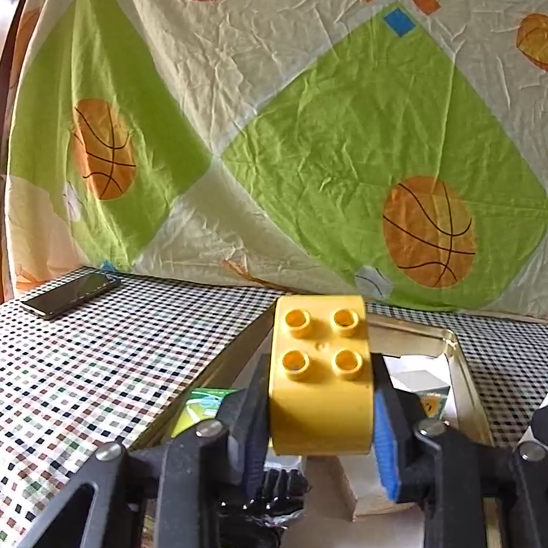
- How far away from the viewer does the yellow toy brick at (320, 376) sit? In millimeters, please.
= 99
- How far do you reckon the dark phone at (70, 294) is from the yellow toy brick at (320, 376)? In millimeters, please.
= 443
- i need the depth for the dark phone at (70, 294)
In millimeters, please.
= 376
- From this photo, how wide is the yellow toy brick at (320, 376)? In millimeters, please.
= 31
